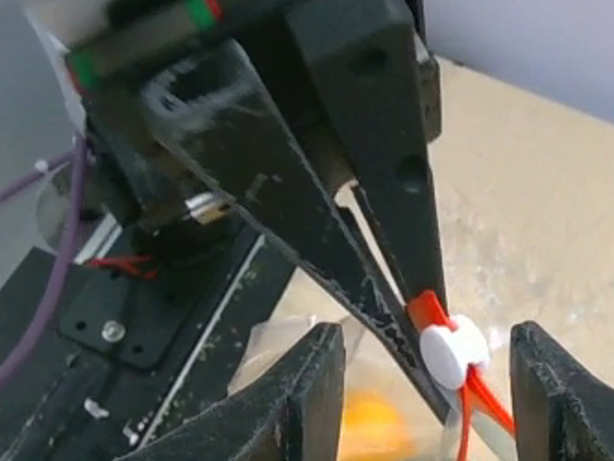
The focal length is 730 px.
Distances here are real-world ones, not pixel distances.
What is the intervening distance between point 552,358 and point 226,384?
15.35 inches

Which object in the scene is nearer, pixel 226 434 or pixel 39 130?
pixel 226 434

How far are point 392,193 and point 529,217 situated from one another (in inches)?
16.31

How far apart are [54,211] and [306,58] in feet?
1.452

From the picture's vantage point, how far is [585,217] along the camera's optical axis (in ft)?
1.802

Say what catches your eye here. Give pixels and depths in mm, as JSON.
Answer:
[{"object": "slider", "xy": [455, 347], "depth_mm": 165}]

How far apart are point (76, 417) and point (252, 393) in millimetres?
397

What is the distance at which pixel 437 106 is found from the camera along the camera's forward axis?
8.14 inches

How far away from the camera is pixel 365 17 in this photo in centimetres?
13.2

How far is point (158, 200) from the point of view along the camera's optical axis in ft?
1.323

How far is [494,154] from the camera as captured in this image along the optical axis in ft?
1.903

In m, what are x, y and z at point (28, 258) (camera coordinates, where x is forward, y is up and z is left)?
(0.519, -0.019, 0.182)

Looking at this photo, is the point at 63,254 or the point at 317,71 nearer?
the point at 317,71

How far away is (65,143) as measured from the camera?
0.572 meters

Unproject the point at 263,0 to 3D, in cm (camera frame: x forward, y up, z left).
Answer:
(13.5, 4.1, 0.7)

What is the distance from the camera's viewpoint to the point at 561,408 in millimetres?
92

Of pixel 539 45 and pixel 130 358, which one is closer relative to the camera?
pixel 130 358

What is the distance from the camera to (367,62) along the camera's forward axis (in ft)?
0.454
